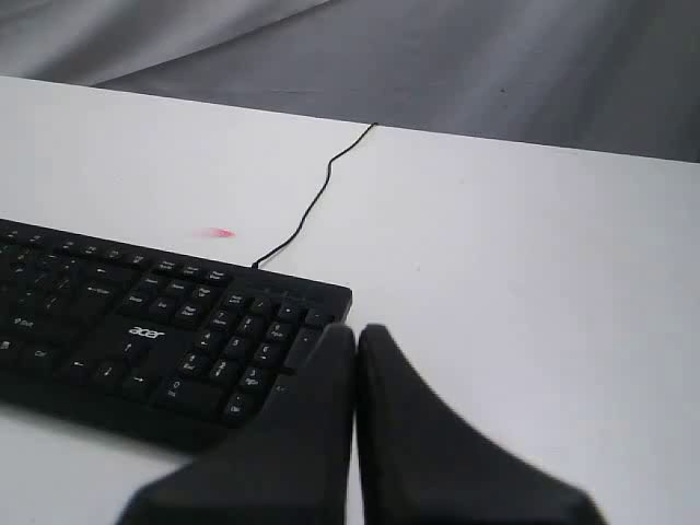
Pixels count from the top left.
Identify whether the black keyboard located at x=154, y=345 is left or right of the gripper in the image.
It's left for the black keyboard located at x=154, y=345.
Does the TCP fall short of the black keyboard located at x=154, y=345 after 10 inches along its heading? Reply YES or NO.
NO.
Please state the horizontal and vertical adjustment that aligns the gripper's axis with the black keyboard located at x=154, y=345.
You'd move 4.6 inches to the left and 3.9 inches down.
